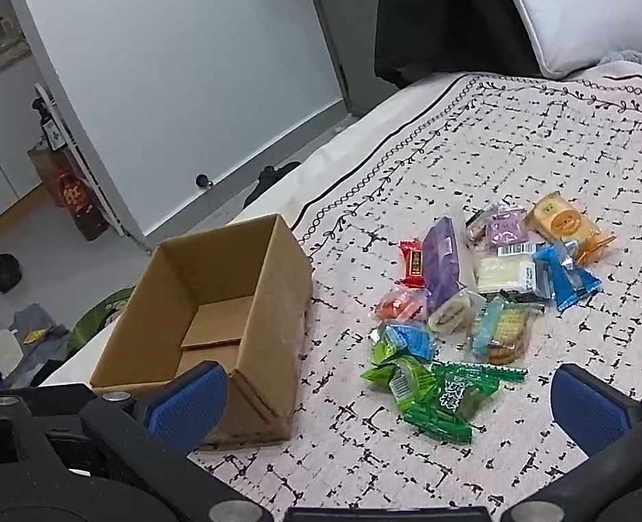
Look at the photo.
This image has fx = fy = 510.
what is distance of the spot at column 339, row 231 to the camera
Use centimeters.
59.8 cm
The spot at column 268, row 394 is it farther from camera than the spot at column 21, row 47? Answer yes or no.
No
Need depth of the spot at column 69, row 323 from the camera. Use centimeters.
148.7 cm
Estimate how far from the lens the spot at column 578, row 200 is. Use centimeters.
49.0 cm
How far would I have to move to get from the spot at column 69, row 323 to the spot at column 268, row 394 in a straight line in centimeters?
134.2 cm
